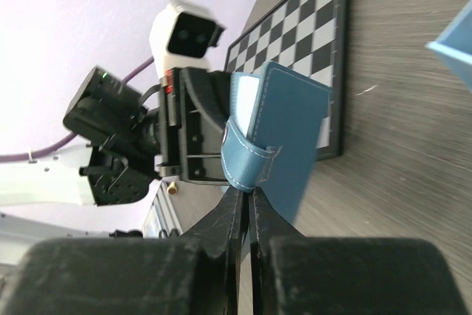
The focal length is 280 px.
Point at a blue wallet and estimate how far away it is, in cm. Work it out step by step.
Location: (280, 100)
Edge pixels: (256, 186), (286, 67)
Size in pixels = √((286 − 256)² + (186 − 67)²) = 123 px
True size ≈ 6.0 cm
Depth = focal length × true size ÷ size in pixels = 280 × 6.0 ÷ 123 = 13.7 cm
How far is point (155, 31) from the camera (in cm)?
25.4
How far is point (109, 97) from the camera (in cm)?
27.7
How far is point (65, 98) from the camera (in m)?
0.612
